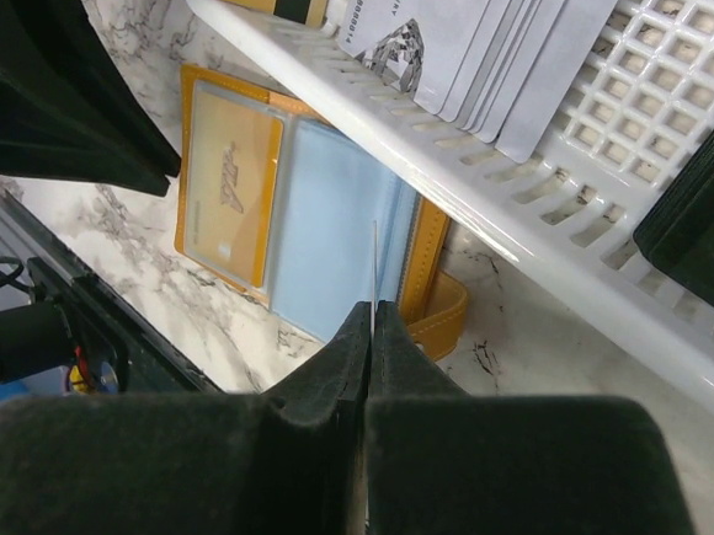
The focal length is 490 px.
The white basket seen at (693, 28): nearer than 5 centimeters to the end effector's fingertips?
Nope
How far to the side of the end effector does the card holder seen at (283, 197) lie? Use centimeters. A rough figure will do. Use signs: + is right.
-4
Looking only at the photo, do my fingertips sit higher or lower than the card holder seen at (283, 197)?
Lower
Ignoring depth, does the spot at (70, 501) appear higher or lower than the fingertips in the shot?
Lower
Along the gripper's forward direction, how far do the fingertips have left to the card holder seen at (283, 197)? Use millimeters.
75
